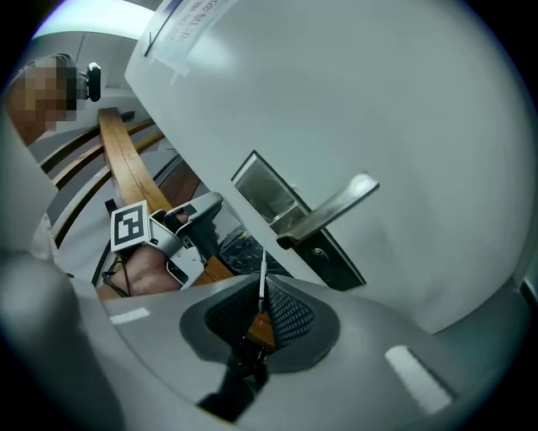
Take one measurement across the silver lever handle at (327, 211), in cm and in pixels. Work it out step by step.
Physical size ≈ 2.2 cm
Opposite edges: (321, 203), (334, 220)
Size in the image = √((334 − 321)² + (220 − 203)²) = 21 px
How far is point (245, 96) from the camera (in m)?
0.153
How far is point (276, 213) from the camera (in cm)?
20.9
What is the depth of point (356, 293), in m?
0.226
